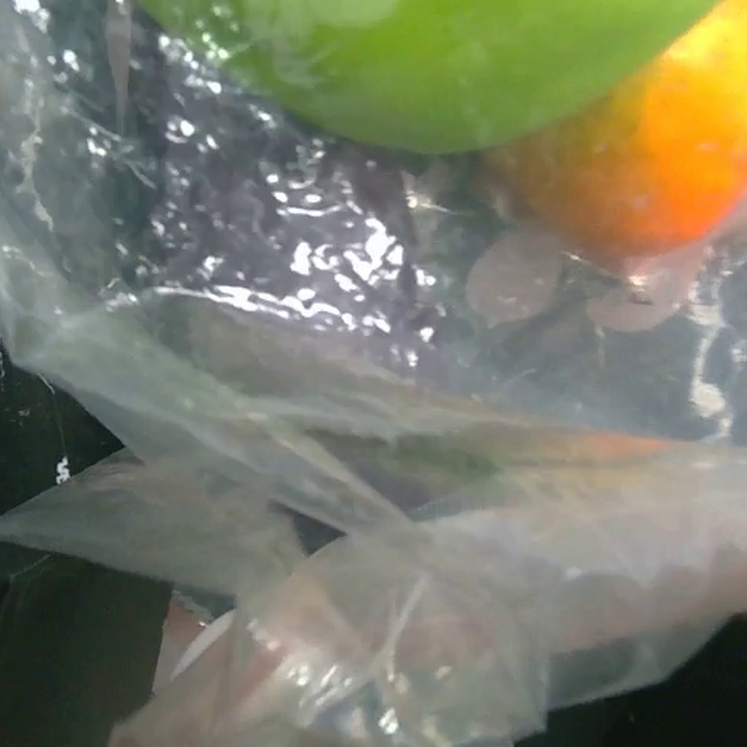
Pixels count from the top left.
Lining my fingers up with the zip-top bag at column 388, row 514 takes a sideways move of 1.7 cm right.
